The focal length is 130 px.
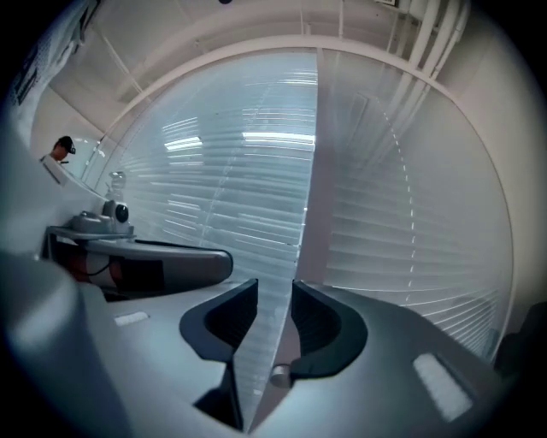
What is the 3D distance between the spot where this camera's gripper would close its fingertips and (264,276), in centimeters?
6.8

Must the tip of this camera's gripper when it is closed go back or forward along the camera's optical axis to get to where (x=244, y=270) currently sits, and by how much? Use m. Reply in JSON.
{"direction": "forward", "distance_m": 0.066}

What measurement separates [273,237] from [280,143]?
0.18 metres

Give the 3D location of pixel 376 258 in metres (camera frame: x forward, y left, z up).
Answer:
(0.152, -0.146, -0.060)

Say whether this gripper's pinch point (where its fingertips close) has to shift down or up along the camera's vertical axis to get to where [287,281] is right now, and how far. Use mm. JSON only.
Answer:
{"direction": "down", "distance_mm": 33}

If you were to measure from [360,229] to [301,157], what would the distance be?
0.15 meters

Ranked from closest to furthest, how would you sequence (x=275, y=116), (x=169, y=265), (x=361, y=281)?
(x=169, y=265), (x=361, y=281), (x=275, y=116)

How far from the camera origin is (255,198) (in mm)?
203

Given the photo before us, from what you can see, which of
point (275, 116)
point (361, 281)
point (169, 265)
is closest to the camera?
point (169, 265)

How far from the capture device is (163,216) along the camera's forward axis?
217 mm

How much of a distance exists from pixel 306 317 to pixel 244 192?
0.19 m

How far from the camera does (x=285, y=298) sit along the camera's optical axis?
151 millimetres

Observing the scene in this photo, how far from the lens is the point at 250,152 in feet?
0.76

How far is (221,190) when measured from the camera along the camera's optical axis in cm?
21.7

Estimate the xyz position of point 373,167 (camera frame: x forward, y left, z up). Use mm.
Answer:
(186, -173, 86)

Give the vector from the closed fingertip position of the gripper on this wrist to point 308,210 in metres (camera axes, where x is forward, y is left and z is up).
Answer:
(0.050, -0.049, 0.060)

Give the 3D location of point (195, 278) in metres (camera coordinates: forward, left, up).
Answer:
(0.075, 0.054, -0.042)

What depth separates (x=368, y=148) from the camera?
0.20 m

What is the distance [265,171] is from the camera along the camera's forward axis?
0.21 metres

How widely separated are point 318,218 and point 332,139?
14.8 centimetres

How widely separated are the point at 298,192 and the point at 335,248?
3.89 inches

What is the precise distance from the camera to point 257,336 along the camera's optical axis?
0.459 feet

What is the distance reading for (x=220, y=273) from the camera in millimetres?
90

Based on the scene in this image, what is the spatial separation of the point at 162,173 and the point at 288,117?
328mm

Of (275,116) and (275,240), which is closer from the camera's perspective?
(275,240)

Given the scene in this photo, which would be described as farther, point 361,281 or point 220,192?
point 220,192

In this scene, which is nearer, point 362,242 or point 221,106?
point 362,242
